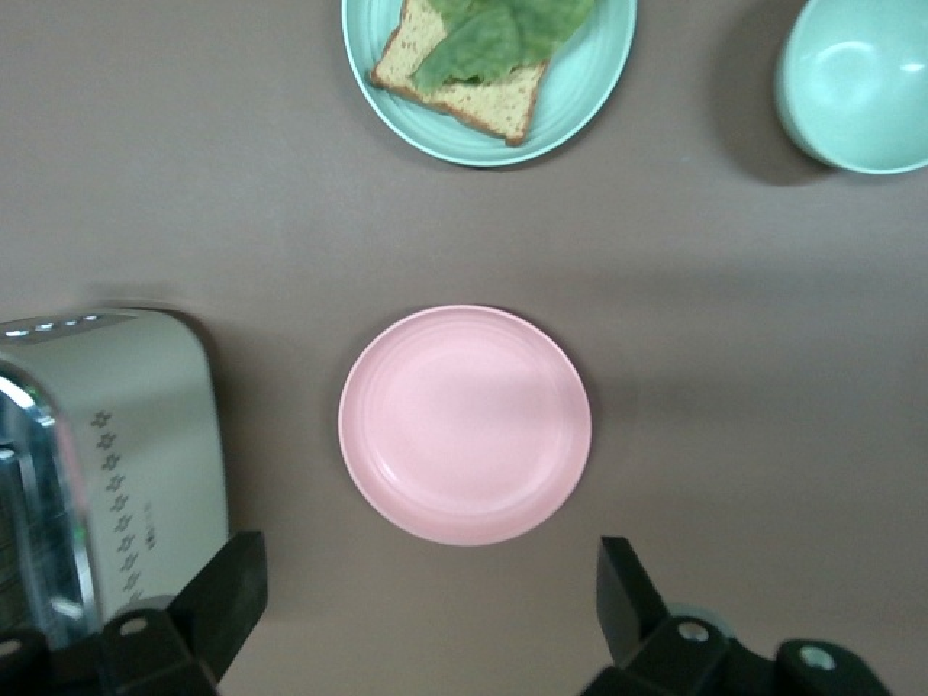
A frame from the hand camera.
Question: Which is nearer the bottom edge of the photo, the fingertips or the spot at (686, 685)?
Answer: the spot at (686, 685)

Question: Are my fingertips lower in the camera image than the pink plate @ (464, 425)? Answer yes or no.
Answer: yes

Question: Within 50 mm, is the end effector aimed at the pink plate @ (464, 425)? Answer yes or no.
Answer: yes

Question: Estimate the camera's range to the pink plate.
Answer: approximately 463 mm

